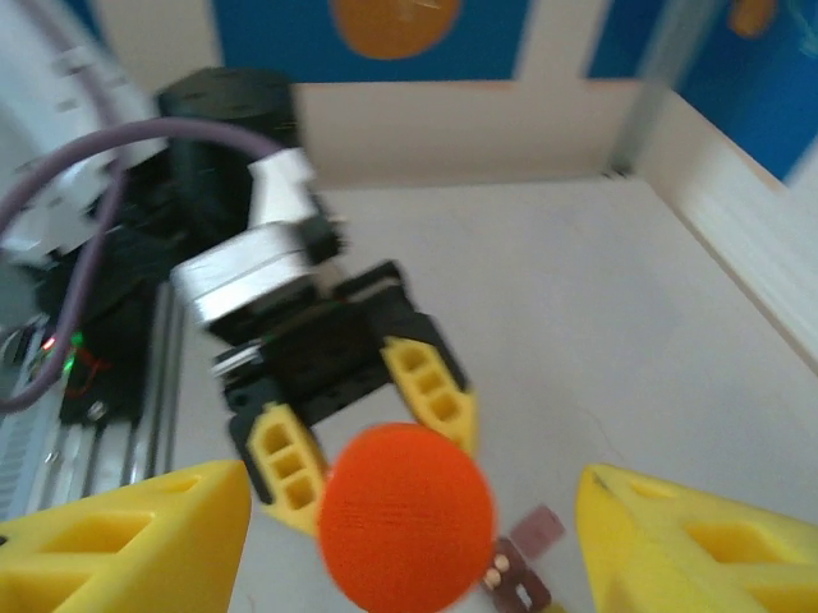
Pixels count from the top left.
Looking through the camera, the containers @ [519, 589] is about 38.0 centimeters away.
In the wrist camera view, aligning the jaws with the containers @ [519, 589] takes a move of 8.3 centimeters right and 29.1 centimeters down.
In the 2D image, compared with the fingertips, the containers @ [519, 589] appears lower.
